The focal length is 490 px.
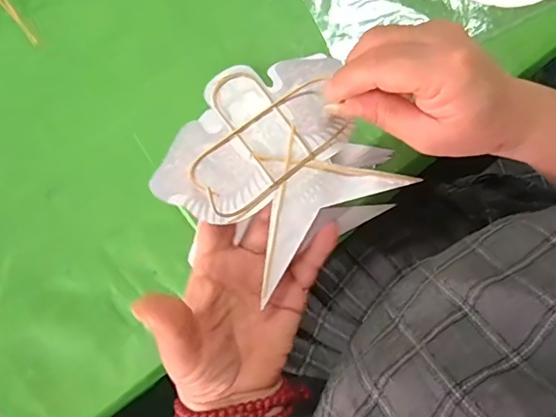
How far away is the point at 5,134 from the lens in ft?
1.393

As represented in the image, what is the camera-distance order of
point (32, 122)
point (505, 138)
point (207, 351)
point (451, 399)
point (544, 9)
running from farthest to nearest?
point (32, 122) → point (544, 9) → point (207, 351) → point (505, 138) → point (451, 399)

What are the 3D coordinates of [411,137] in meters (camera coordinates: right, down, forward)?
(0.076, -0.041, 0.269)

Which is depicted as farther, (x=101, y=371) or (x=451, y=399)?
(x=101, y=371)

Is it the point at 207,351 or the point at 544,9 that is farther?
the point at 544,9

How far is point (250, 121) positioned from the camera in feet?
0.975

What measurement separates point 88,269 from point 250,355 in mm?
155

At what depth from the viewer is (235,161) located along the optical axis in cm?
29.8

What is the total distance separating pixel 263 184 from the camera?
300 millimetres

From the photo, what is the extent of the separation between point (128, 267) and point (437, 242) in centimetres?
24.8

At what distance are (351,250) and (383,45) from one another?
23.0 centimetres

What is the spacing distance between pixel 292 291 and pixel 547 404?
17.4 centimetres

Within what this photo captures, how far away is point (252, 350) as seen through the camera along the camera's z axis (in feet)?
1.075

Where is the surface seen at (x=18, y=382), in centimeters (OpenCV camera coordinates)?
(-17.9, 12.2, 40.8)

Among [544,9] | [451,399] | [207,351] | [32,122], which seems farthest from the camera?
[32,122]

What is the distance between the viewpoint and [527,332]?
0.234m

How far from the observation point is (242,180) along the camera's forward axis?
29.9cm

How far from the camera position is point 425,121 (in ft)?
0.855

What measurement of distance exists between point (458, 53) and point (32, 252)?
0.344 meters

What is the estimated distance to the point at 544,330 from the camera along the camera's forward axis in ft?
0.744

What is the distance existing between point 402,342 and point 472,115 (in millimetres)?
136

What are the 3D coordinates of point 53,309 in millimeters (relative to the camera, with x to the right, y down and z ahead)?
(-158, 71, 405)

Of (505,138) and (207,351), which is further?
(207,351)
